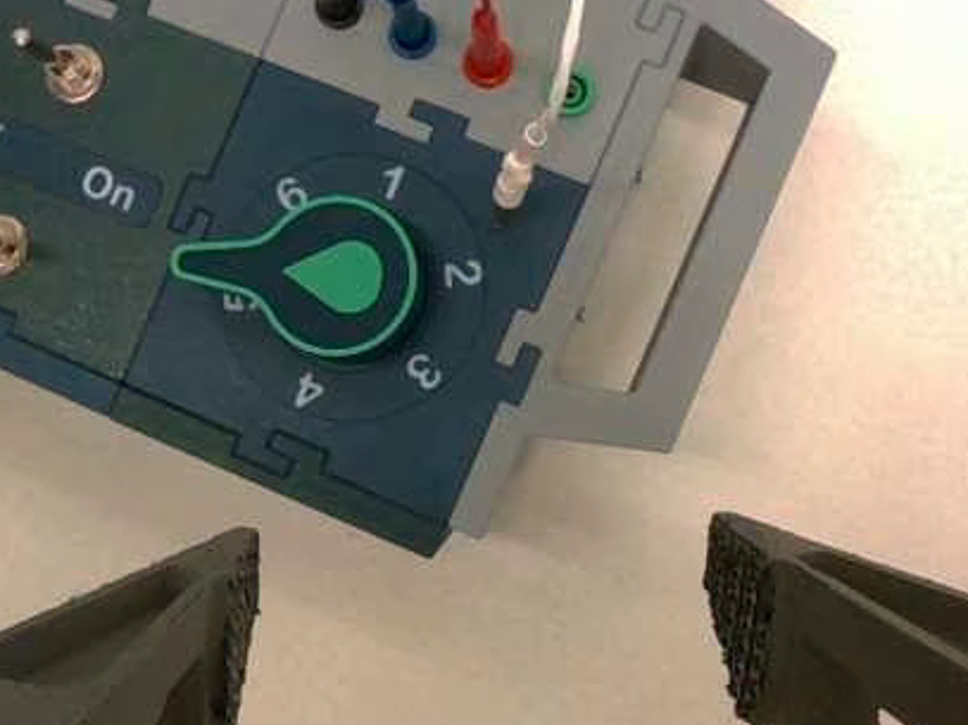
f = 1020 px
Planning a pinch grasp: is the green knob narrower than the 20 millimetres finger gap?
Nope.

What's the distance to the green knob from the camera position in millimetres? A rough figure will do.
261 millimetres.

Please tell me how long the green knob is. Use millimetres. A rough figure will do.
64 millimetres.

